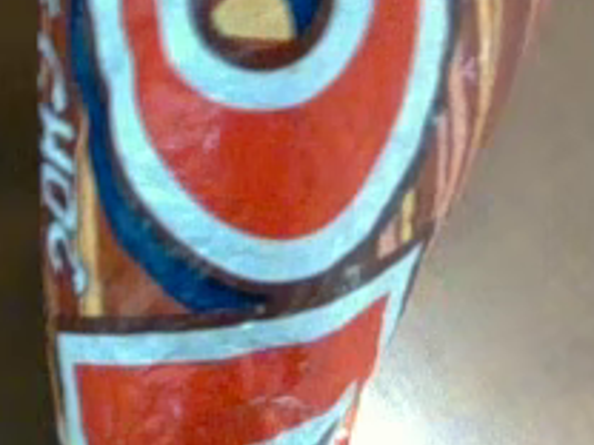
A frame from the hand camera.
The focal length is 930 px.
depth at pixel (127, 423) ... 6.5 cm
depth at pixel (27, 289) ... 8.5 cm
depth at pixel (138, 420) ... 6.5 cm
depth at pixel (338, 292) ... 6.8 cm
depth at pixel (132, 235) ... 6.0 cm
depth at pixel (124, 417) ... 6.5 cm
